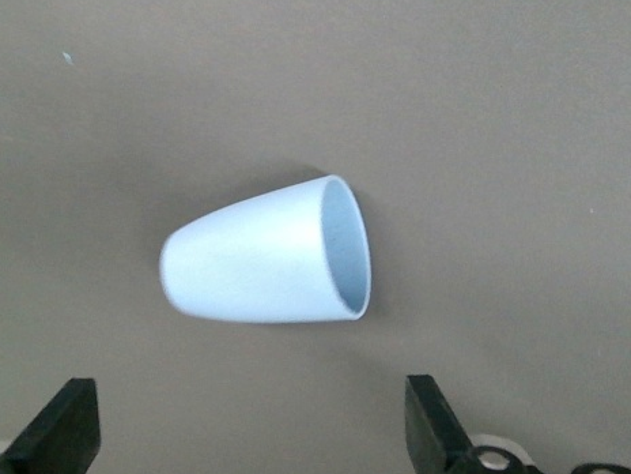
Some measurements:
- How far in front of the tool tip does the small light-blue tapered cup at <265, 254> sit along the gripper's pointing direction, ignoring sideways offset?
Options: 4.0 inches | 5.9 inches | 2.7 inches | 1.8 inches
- 4.0 inches
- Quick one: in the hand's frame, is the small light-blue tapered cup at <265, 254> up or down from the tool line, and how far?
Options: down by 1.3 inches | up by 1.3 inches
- up by 1.3 inches
